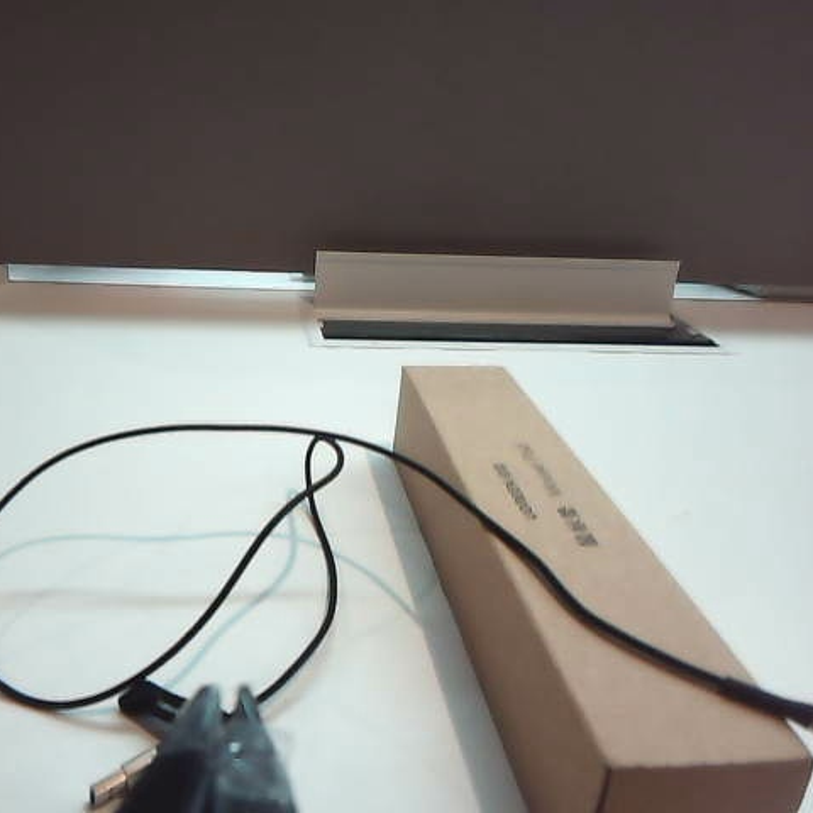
**quick one: wrist camera frame, up or down for the fingers to point at the cardboard box near 608,732**
down

**Does the end effector have to travel left to line up with the cardboard box near 608,732? Reply YES or NO.**
NO

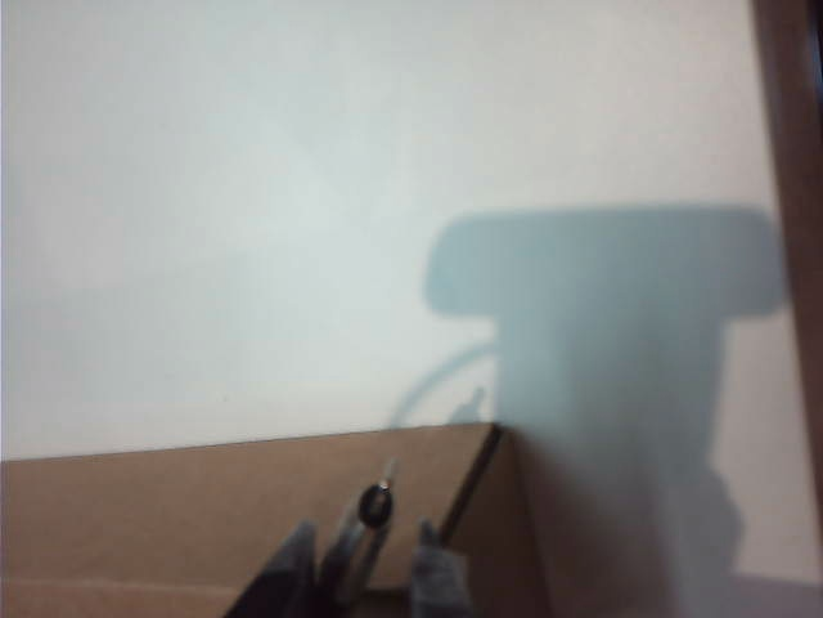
**Does the end effector have to travel left to line up with the cardboard box near 156,533? Reply YES or NO.**
YES

